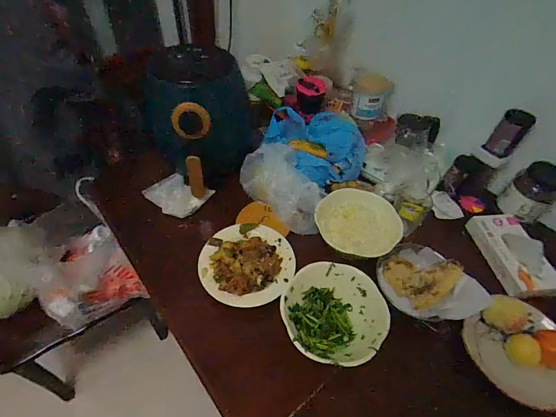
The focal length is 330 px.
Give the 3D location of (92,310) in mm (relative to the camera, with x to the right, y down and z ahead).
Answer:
(-530, 293, 933)

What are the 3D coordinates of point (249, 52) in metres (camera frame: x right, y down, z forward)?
(-0.102, -0.562, 1.174)

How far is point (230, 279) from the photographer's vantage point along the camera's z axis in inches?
25.72

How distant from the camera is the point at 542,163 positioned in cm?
77.5

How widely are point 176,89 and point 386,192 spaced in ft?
1.94

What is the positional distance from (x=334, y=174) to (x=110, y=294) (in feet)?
2.41

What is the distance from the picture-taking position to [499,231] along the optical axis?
0.78 m

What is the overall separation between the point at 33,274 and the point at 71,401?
1.869ft

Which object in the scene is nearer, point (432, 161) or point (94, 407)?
point (432, 161)

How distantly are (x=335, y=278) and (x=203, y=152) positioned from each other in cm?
47.7

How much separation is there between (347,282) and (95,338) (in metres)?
1.10

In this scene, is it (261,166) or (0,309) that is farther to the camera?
(0,309)

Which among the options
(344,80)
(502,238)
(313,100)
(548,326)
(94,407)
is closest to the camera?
(548,326)

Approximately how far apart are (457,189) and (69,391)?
4.868 feet

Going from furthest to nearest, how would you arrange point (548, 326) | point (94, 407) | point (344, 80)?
point (94, 407)
point (344, 80)
point (548, 326)

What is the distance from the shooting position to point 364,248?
776 mm

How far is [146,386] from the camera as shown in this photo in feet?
4.29

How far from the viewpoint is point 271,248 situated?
74.7 centimetres

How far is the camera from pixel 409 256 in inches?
29.61

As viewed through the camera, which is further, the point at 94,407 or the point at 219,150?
the point at 94,407

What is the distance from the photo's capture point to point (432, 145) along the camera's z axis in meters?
1.00

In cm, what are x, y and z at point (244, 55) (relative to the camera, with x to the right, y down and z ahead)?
(-11.9, -55.5, 117.9)

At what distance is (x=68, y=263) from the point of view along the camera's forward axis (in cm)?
100.3
